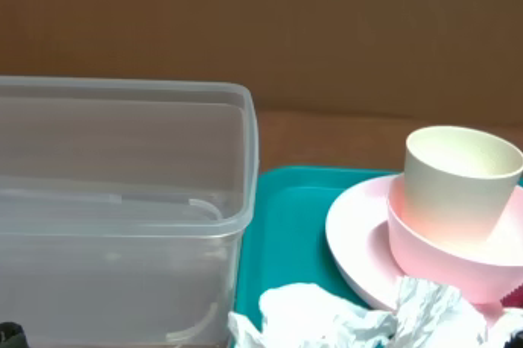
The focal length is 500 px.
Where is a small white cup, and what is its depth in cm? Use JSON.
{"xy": [447, 154], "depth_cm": 35.6}
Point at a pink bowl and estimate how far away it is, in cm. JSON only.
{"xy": [485, 271], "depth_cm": 29.9}
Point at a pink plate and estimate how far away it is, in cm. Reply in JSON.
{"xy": [356, 233], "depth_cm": 38.7}
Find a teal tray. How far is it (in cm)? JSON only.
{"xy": [286, 257], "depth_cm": 37.0}
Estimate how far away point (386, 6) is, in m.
0.55
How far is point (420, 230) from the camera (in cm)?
33.0
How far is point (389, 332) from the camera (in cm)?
30.0
